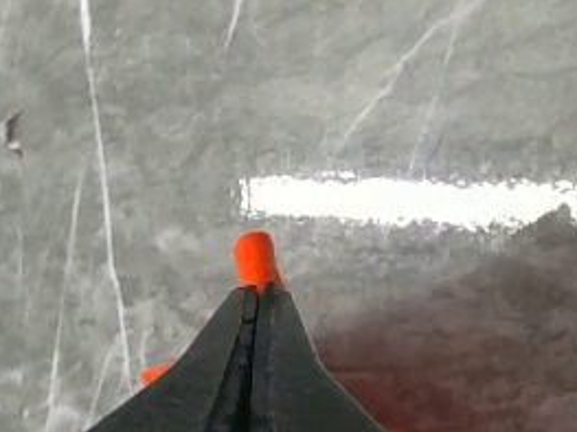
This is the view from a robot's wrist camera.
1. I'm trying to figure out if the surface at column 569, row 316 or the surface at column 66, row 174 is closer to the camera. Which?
The surface at column 569, row 316.
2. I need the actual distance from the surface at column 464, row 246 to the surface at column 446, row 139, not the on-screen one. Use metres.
0.030 metres.
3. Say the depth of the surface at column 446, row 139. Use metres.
0.236 metres.
